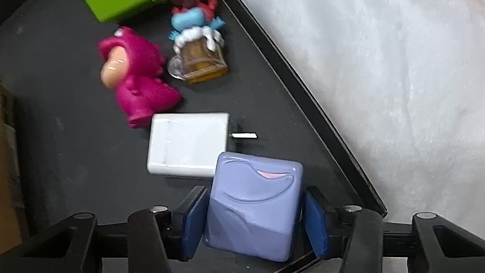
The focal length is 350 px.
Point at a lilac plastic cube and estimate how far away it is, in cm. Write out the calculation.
Location: (254, 206)
Edge pixels: (209, 200), (299, 213)
Apparent size = sqrt((299 - 209)^2 + (213 - 200)^2) = 91 px
Actual size ≈ 3.4 cm
Depth = focal length * actual size / apparent size = 350 * 3.4 / 91 = 13.1 cm
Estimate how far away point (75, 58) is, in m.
0.257
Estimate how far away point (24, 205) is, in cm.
22.3
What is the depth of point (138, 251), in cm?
7.2
